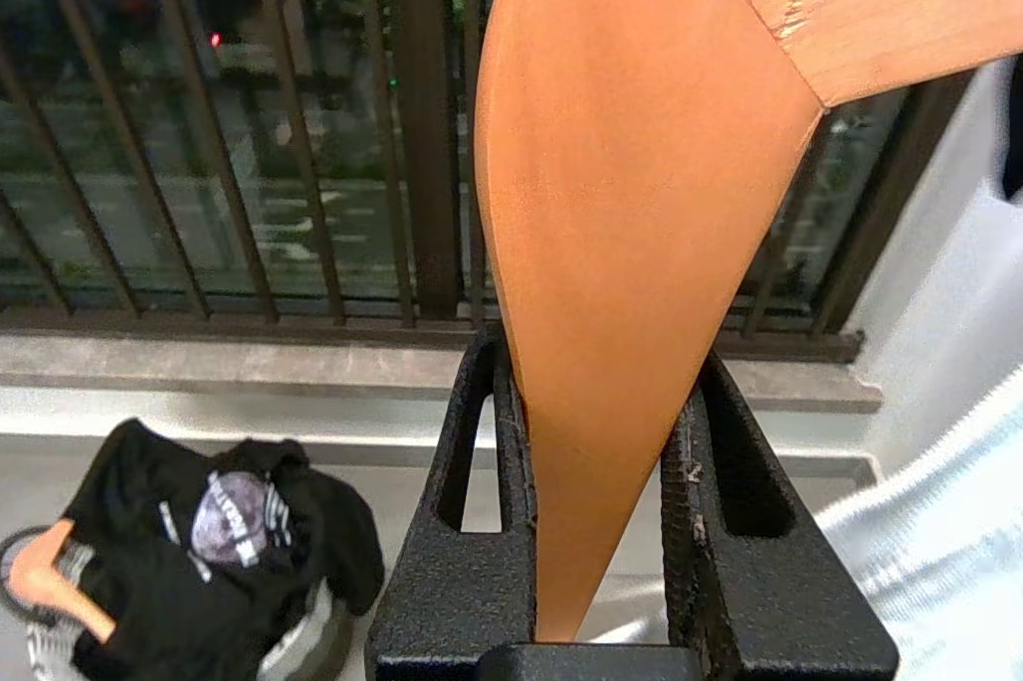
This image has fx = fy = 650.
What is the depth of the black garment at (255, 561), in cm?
84.0
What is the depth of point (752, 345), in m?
1.174
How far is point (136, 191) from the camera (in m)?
1.007
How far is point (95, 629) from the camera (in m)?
0.771
